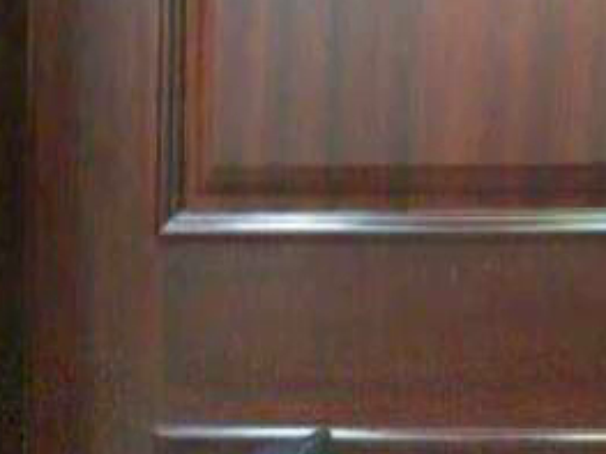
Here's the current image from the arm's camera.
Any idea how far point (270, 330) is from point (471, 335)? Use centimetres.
Around 17.4 centimetres, point to point.
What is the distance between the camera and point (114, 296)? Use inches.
Its depth is about 27.9 inches.
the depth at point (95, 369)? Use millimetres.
Looks like 710 millimetres.
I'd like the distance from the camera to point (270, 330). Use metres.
The camera is 0.672 metres from point (270, 330).
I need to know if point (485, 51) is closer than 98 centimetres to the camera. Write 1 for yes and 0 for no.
1
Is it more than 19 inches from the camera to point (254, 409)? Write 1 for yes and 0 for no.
1
